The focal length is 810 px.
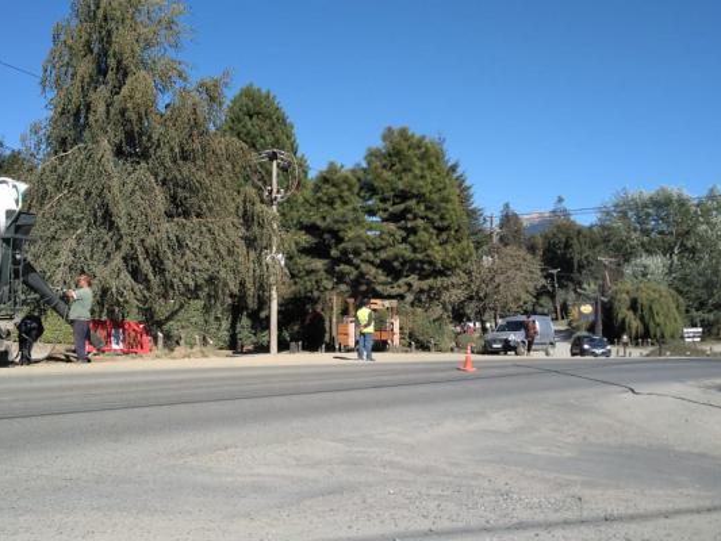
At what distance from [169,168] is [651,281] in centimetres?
5402

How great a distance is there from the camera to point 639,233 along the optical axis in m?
79.7

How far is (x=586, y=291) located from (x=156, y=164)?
197 feet

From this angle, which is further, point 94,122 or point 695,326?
point 695,326

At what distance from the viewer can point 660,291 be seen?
6285cm

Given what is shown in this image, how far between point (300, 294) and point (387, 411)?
25.2m

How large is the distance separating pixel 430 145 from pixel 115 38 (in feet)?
65.7

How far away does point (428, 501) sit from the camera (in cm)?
666

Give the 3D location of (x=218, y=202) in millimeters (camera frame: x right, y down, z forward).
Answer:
(-4075, -1960, 22852)

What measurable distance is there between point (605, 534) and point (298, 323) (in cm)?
3239

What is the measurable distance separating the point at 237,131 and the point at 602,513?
124ft

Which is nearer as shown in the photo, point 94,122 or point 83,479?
point 83,479

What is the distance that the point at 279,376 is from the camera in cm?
1608

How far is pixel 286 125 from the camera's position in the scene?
44.0 metres

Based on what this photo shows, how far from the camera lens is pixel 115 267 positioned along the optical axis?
2046 cm

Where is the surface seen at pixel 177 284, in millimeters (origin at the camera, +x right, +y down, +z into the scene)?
(-4970, 386, 21610)

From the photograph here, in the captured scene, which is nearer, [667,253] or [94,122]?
[94,122]

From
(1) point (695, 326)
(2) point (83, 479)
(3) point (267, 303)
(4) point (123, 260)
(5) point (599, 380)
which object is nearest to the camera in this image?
(2) point (83, 479)

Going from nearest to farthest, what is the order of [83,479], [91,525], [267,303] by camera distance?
1. [91,525]
2. [83,479]
3. [267,303]

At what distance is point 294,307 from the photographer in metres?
37.8

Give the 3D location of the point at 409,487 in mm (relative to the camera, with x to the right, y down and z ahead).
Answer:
(423, 1906, 7122)

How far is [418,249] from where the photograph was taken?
37.1 meters

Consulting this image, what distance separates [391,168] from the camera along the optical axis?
38310 mm
